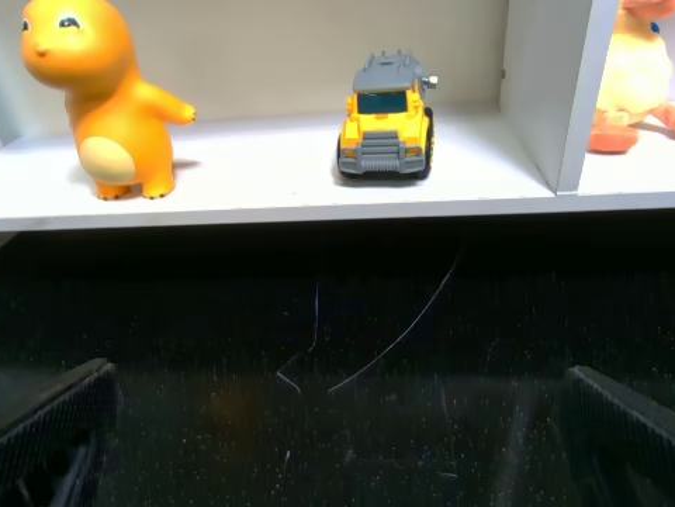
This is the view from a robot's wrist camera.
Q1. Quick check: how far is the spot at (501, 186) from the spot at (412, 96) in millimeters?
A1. 81

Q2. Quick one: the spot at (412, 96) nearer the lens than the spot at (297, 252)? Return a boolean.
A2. True

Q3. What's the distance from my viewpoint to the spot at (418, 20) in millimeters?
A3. 409

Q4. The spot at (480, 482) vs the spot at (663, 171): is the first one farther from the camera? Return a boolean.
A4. False

